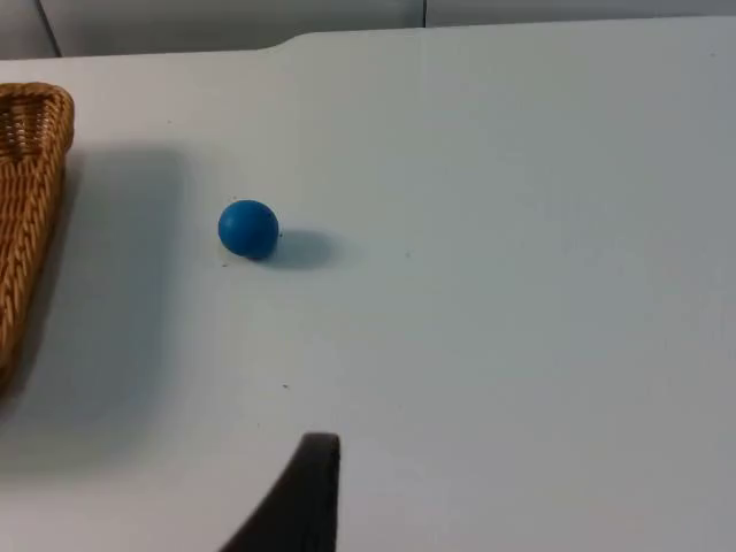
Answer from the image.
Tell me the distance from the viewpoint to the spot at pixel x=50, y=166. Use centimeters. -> 52.3 cm from the camera.
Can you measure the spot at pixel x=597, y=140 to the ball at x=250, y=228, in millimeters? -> Approximately 310 mm.
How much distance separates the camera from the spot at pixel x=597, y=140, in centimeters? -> 59.7 cm from the camera.
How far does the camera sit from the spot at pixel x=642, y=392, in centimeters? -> Roughly 42.9 cm.
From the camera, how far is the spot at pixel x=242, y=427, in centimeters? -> Roughly 42.1 cm from the viewpoint.
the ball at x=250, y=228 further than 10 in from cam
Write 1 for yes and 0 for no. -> 1
